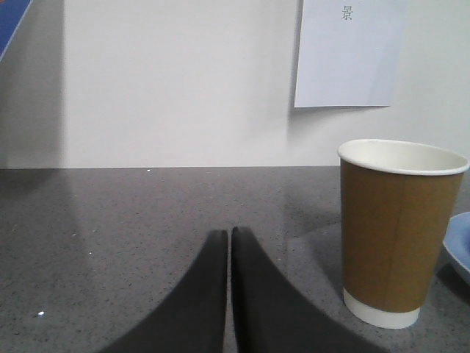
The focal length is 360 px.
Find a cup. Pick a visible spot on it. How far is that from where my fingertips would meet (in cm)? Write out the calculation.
Where the fingertips would meet: at (227, 252), depth ≈ 12.0 cm
Cup: at (396, 229), depth ≈ 24.7 cm
Ahead = object depth - fingertip depth = 24.7 - 12.0 = 12.7 cm
Right of the fingertips ≈ 11.5 cm
Down from the fingertips ≈ 1.5 cm
Total distance = sqrt(ahead^2 + right^2 + down^2) = sqrt(12.7^2 + 11.5^2 + 1.5^2) = 17.2 cm
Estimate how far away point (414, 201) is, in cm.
23.6
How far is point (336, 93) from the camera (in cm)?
61.7
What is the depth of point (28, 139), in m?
0.623
